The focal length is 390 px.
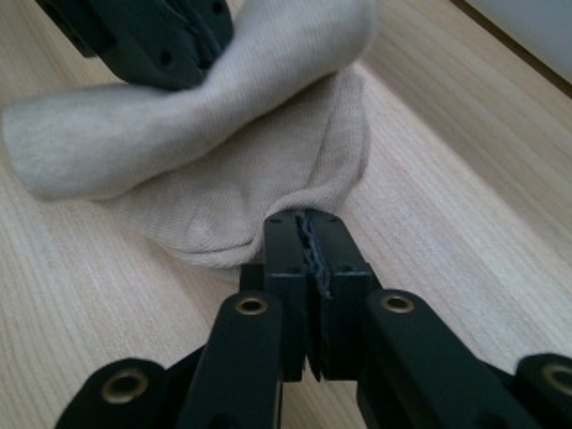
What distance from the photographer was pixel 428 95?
5.32 inches

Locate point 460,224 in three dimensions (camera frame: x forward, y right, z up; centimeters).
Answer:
(11.9, 5.2, -0.3)

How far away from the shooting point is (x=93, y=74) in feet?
0.454

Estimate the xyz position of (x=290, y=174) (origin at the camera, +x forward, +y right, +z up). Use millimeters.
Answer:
(95, 1, 10)

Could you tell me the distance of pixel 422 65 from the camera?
0.458ft

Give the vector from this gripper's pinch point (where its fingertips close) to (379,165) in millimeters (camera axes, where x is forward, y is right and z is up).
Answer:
(13, 27, 22)

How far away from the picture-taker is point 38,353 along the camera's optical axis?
0.105 metres

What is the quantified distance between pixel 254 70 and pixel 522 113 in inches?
3.92

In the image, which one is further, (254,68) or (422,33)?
(422,33)

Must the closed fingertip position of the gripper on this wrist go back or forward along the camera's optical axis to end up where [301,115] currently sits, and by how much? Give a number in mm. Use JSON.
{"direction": "back", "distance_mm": 18}

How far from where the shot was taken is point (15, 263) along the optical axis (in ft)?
0.373

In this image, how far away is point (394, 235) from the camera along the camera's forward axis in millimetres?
118

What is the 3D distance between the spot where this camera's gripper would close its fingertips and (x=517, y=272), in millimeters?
64

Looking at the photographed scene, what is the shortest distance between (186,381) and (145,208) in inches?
2.13

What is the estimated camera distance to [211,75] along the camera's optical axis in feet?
0.268

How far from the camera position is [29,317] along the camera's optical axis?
108 mm

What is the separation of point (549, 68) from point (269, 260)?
12.9 cm

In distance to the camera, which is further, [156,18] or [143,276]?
[143,276]

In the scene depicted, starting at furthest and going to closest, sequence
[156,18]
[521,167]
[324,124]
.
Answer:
[521,167], [324,124], [156,18]

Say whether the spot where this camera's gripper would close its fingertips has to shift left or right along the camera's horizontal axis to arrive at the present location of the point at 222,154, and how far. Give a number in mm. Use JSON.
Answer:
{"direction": "left", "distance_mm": 19}

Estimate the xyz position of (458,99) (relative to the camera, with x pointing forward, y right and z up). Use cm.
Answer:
(13.5, 5.8, 3.9)

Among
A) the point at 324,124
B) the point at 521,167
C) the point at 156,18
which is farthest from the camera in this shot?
the point at 521,167

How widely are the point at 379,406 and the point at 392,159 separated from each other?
3.27 inches

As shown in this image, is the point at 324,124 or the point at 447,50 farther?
the point at 447,50

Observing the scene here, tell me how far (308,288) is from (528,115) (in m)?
0.107

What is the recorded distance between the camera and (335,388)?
102 millimetres

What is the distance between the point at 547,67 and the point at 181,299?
5.52 inches
